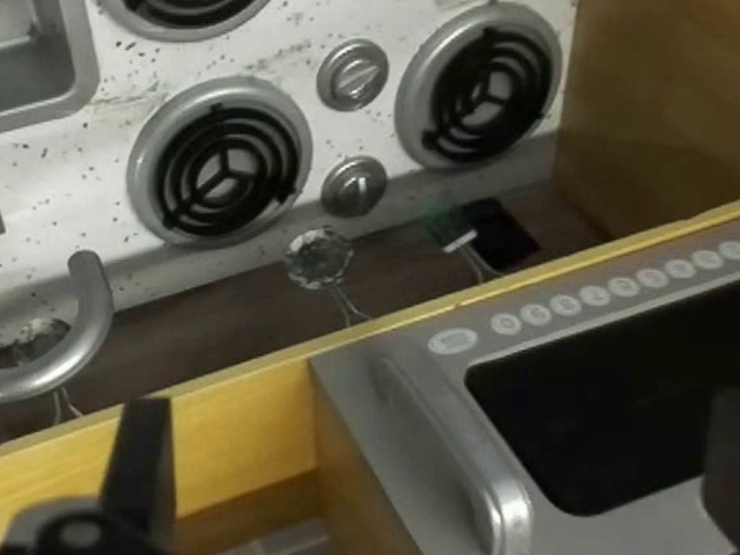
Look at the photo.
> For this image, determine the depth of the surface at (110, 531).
Roughly 4.4in.
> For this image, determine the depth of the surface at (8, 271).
Roughly 26.1in.
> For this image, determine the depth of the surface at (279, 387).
Roughly 19.6in.
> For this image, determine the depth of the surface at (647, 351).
Roughly 18.7in.
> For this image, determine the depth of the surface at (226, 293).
Roughly 28.6in.
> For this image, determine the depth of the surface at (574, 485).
Roughly 16.5in.
